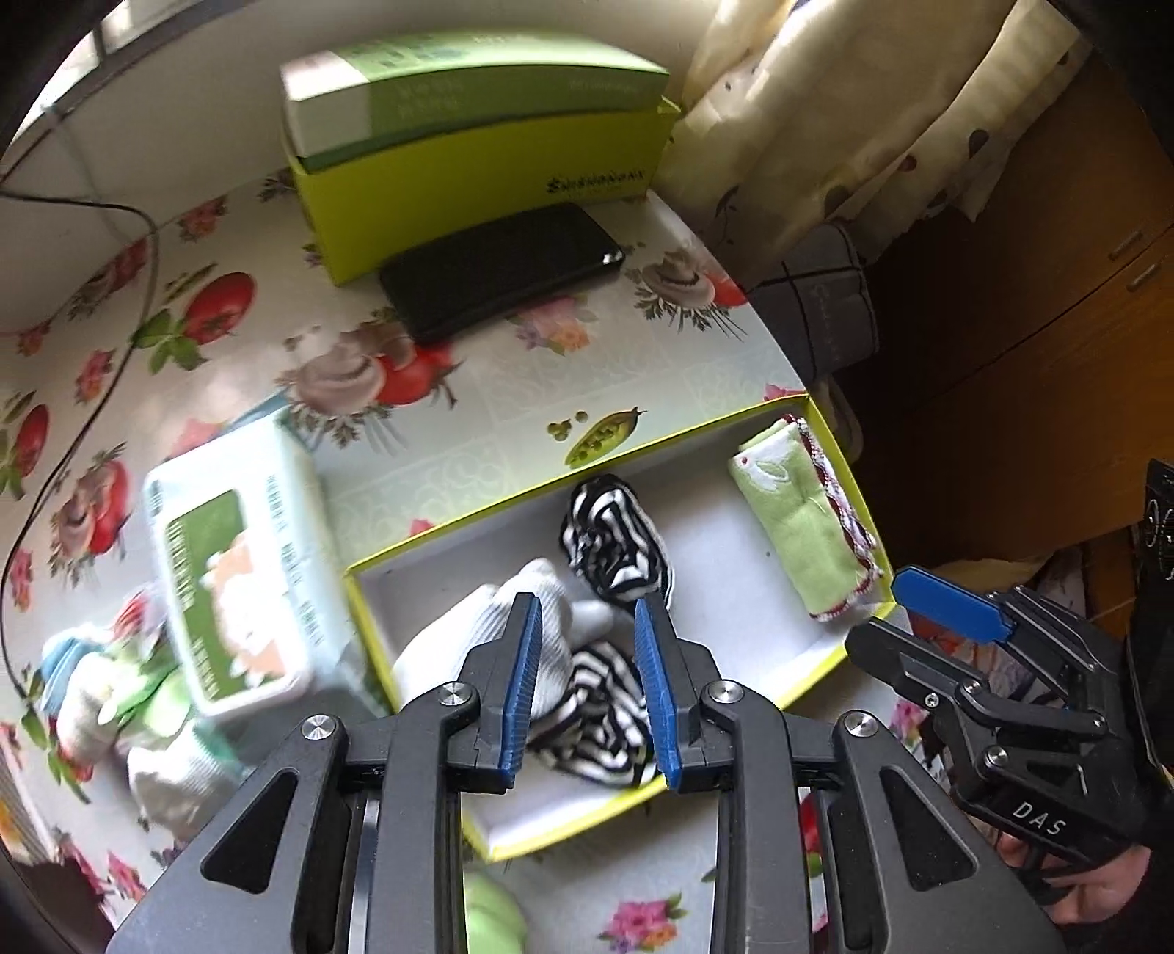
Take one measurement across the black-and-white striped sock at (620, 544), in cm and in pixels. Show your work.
Actual size ≈ 4.7 cm
Endpoints: (569, 567), (656, 529)
Apparent size = sqrt((656 - 569)^2 + (567 - 529)^2) = 95 px
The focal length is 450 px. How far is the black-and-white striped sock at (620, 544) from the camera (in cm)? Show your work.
Depth = focal length * actual size / apparent size = 450 * 4.7 / 95 = 22.3 cm
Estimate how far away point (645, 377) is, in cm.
27.8
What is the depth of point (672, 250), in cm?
32.1
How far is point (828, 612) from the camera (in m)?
0.231
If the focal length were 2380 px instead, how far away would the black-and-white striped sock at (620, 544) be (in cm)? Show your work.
Depth = focal length * actual size / apparent size = 2380 * 4.7 / 95 = 117.7 cm
